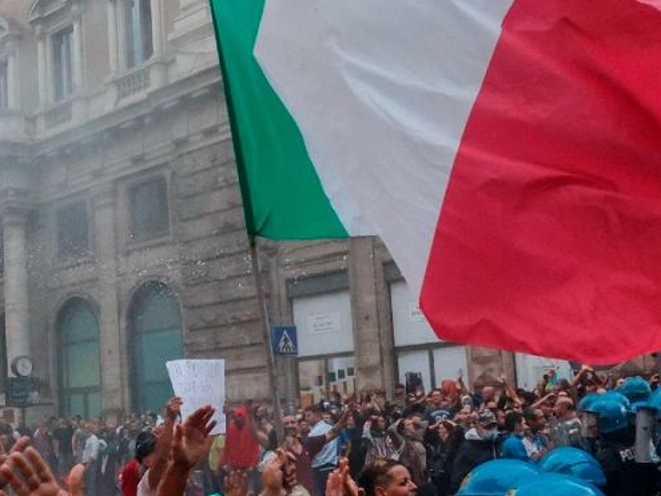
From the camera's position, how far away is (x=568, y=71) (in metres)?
4.10

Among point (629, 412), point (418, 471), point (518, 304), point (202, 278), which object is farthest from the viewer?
point (202, 278)

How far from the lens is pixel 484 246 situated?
375cm

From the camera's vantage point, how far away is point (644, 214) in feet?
13.0

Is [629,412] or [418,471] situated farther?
[418,471]

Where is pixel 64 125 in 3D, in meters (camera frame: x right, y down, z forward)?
(-6.72, -3.07, 24.90)

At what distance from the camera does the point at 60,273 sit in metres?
24.4

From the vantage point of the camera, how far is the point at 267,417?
51.9 ft

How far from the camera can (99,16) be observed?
82.5ft

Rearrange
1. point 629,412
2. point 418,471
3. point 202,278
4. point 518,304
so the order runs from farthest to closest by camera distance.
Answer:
1. point 202,278
2. point 418,471
3. point 629,412
4. point 518,304

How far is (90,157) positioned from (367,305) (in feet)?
29.1

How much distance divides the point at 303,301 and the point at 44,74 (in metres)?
11.1

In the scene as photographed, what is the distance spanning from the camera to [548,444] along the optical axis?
1019cm

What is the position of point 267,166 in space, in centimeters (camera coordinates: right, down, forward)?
(-25, -30, 384)

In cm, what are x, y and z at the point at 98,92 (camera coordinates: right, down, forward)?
(-574, -375, 2443)

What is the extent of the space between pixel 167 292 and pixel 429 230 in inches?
748

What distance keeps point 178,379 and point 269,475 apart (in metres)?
4.64

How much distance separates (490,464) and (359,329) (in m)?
15.9

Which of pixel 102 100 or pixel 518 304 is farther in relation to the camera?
pixel 102 100

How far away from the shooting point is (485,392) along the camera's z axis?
12.1 meters

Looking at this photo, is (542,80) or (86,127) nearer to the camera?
(542,80)

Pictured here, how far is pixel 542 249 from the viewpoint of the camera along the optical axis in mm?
3800

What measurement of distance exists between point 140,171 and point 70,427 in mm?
6544
